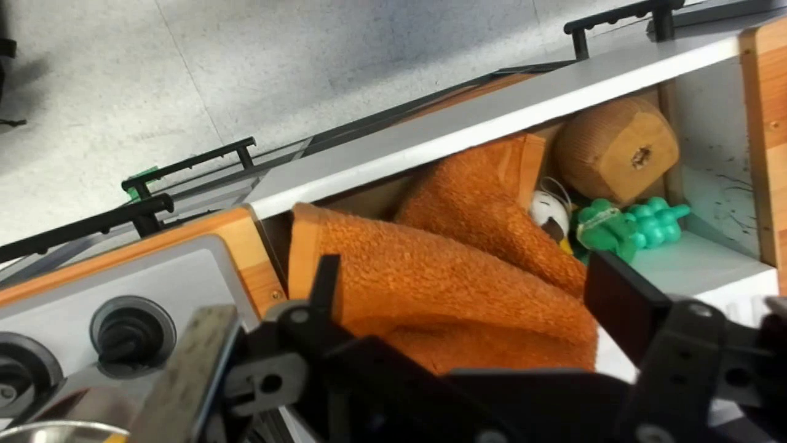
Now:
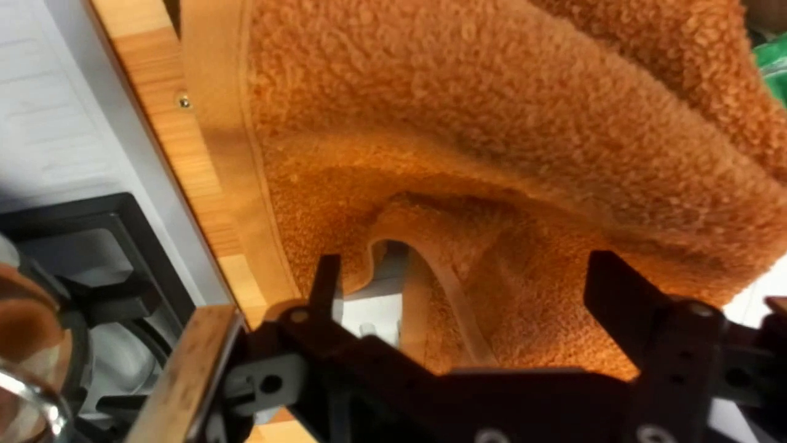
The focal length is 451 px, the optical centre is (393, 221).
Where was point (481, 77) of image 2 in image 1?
[418, 267]
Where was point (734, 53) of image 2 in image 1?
[529, 237]
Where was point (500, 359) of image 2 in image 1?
hidden
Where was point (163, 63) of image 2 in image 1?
[263, 278]
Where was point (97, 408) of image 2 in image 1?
out of view
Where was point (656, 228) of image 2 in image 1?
[523, 322]
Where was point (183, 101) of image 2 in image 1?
[274, 295]
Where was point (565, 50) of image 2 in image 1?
[452, 250]
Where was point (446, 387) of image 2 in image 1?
on the gripper
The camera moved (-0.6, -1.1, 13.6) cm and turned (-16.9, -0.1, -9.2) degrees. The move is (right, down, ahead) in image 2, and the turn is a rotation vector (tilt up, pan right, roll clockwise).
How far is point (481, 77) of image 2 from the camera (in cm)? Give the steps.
In image 1: (418, 267)
Lens distortion: small
With the camera's turn undone = (418, 267) rotated by (16.9, 0.1, 9.2) degrees = (422, 137)
Disparity in y = 137 - 77 = 60 px
Pixels from centre = 137 - 221 = -84 px
Depth = (focal length * move down - pixels from centre * move ahead) / disparity = (451 * (-1.1) - (-84) * 13.6) / 60 = (-496.1 - (-1142.4)) / 60 = 646.3 / 60 = 10.8 cm
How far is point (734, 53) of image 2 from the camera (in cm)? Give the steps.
In image 1: (529, 237)
Lens distortion: small
With the camera's turn undone = (529, 237) rotated by (16.9, 0.1, 9.2) degrees = (540, 125)
Disparity in x = 540 - 734 = -194 px
Pixels from centre = 540 - 393 = 147 px
Depth = (focal length * move right - pixels from centre * move ahead) / disparity = (451 * (-0.6) - 147 * 13.6) / (-194) = (-270.6 - 1999.2) / (-194) = -2269.8 / (-194) = 11.7 cm
